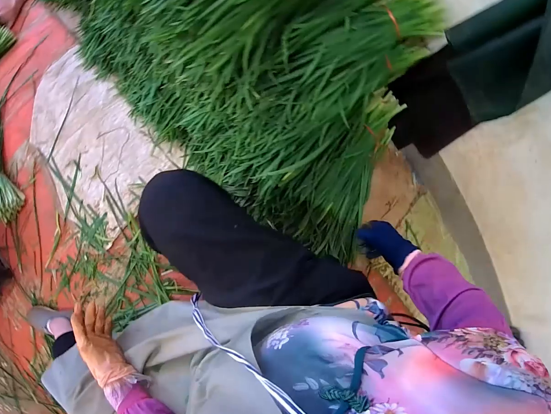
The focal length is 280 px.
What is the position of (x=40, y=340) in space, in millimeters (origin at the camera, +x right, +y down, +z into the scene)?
(-751, 407, 578)

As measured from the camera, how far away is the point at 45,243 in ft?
2.074

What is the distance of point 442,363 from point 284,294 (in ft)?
0.703

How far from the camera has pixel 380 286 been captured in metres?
0.811

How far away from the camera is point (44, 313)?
58.6cm

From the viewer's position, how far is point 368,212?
0.863 meters

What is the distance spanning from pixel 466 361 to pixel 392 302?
2.363 feet

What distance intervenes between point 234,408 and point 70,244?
722 mm

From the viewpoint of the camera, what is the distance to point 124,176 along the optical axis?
709 mm

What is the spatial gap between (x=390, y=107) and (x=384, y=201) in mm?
309

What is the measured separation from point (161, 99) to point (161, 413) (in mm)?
673

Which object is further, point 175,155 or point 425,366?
point 175,155

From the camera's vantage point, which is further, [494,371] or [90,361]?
[90,361]

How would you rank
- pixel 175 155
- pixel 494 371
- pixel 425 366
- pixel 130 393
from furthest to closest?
pixel 175 155, pixel 130 393, pixel 425 366, pixel 494 371

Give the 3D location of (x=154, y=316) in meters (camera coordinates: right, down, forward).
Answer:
(-0.230, 0.205, 0.469)

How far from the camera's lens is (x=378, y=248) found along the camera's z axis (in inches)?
20.74

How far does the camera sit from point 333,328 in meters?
0.259

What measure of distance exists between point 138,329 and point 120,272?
0.299 metres

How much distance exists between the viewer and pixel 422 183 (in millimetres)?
870

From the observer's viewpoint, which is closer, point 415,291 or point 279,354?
point 279,354

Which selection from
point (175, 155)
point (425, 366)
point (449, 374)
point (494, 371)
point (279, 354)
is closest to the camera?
point (494, 371)

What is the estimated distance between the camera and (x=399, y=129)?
2.576ft

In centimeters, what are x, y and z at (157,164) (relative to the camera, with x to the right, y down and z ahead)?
(-32.8, -12.2, 73.2)
